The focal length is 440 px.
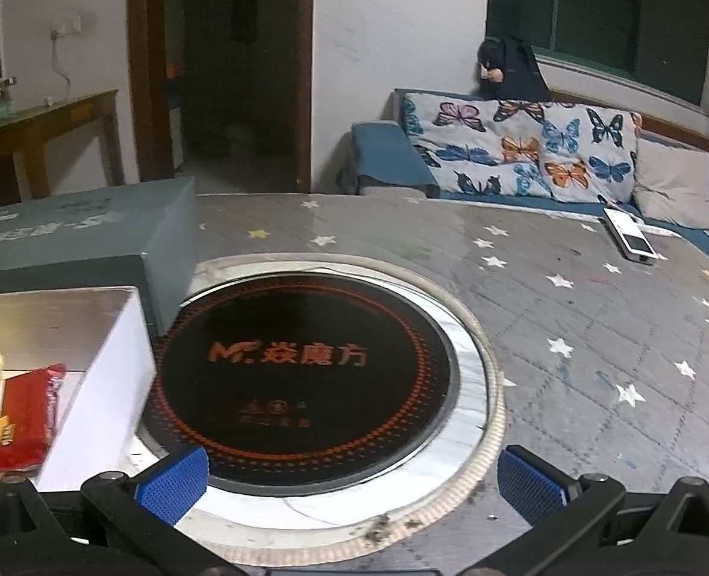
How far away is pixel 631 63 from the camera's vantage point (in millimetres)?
2414

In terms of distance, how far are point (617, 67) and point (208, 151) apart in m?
3.176

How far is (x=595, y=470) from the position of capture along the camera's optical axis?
217 millimetres

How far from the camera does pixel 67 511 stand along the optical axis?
0.071 m

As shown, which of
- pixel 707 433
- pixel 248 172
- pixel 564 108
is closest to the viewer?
pixel 707 433

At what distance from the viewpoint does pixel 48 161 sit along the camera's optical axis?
1.894 m

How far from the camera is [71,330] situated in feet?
0.833

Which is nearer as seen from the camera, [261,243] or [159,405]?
[159,405]

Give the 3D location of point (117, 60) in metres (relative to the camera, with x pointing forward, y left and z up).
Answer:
(1.719, 1.106, 1.119)

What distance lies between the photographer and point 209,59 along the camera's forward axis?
3344 mm

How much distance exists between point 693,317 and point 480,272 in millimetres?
245

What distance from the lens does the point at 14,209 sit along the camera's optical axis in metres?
0.394

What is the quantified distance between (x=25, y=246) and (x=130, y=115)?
76.34 inches

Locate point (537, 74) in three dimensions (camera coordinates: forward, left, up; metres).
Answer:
(1.810, -0.845, 1.024)

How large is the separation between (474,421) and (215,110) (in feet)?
12.460

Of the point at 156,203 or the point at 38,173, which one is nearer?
the point at 156,203

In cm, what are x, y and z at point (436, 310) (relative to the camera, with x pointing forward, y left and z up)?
(36.5, -6.7, -1.8)

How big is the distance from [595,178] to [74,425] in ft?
6.897

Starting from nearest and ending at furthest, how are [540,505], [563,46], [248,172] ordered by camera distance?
[540,505] → [563,46] → [248,172]

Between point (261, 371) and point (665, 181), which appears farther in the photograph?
point (665, 181)

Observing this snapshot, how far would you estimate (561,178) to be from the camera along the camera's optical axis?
5.775ft

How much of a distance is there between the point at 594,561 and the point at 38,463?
0.252m

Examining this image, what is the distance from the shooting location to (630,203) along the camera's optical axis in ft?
6.182
